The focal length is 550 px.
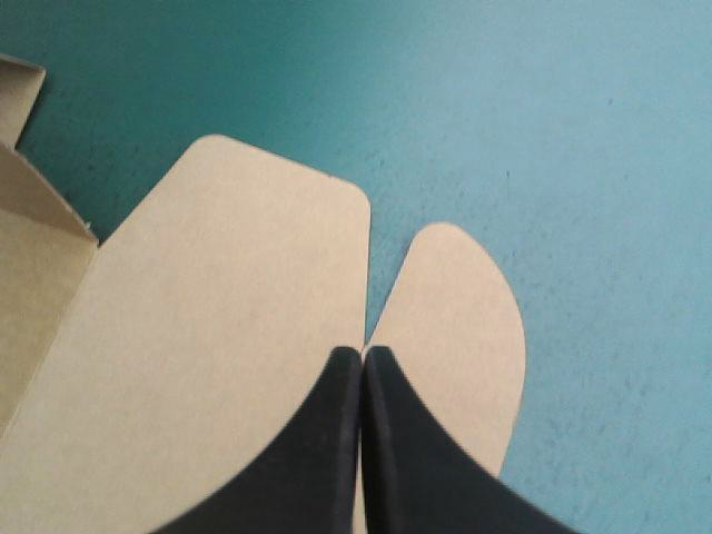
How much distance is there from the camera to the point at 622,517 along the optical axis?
1.049 ft

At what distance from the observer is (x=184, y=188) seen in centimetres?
38.1

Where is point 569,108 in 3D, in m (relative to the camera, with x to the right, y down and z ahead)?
(0.147, -0.091, 0.379)

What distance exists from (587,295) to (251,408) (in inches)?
8.79

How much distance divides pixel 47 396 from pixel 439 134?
1.010ft

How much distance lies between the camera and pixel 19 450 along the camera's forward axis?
0.344 m

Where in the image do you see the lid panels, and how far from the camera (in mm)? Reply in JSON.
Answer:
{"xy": [224, 335], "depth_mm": 355}

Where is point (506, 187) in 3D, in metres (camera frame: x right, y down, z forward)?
(0.102, -0.036, 0.369)

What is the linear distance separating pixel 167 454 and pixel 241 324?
89mm

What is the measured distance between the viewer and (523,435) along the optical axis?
33.3 cm

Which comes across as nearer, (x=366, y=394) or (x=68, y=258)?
(x=366, y=394)

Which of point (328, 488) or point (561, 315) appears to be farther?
point (561, 315)

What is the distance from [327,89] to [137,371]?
9.00 inches

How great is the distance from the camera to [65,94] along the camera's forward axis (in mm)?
402

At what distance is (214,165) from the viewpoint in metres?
0.384

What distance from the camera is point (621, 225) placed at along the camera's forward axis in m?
0.359

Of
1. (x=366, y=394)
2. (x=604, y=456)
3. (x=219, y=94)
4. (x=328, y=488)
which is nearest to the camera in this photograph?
(x=328, y=488)

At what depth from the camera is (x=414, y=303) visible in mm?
354
